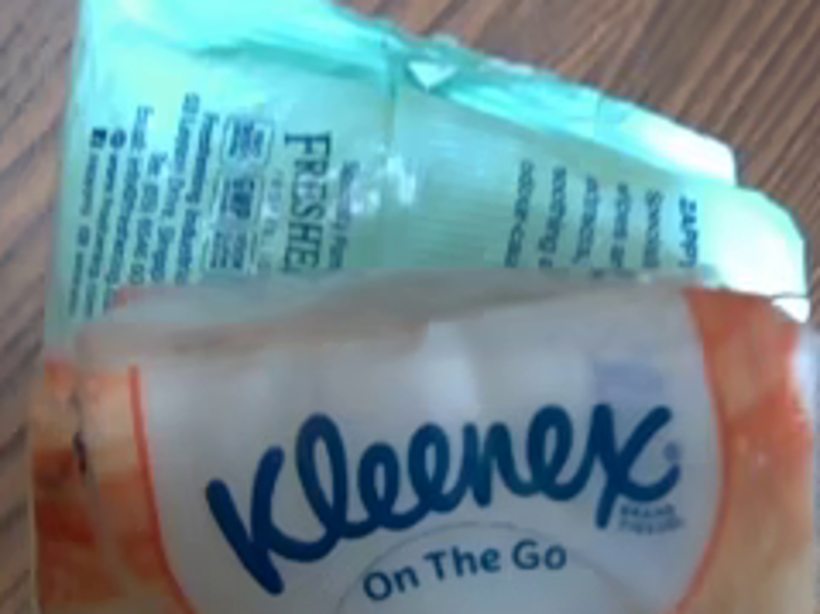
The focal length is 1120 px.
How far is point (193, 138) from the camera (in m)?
0.099
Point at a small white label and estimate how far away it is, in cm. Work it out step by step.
Location: (440, 485)
Endpoints: (167, 558), (722, 467)
Span in the image = √((722 - 167)² + (558 - 467)²) = 562 px
Real span ≈ 3.6 cm
Distance from the camera = focal length × real span / span in the image = 1120 × 3.6 / 562 = 7.2 cm
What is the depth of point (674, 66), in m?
0.214
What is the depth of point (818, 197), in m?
0.218
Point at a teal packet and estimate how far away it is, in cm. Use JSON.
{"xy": [296, 142], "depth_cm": 9.8}
